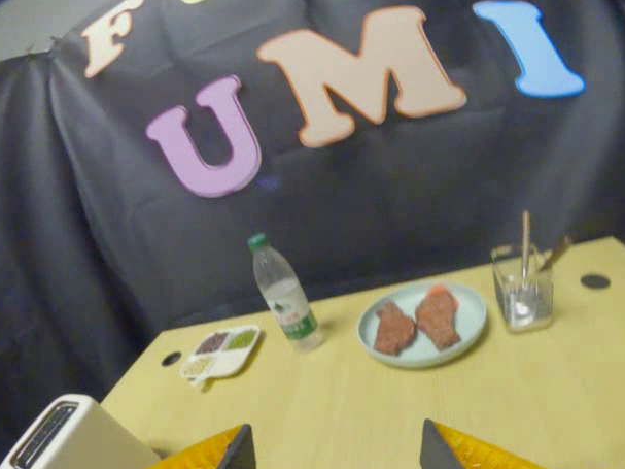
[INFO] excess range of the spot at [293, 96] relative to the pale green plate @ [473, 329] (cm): 26.3
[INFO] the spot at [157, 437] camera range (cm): 41.9
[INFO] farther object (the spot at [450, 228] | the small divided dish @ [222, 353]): spot at [450, 228]
